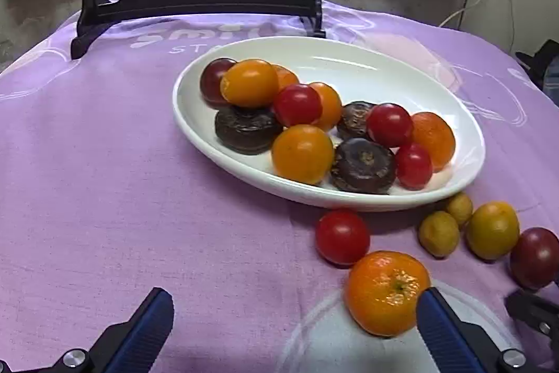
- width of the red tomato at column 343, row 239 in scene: 29 mm
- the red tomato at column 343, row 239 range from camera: 161 mm
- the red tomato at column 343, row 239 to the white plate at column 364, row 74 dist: 228 mm
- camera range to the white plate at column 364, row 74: 318 mm
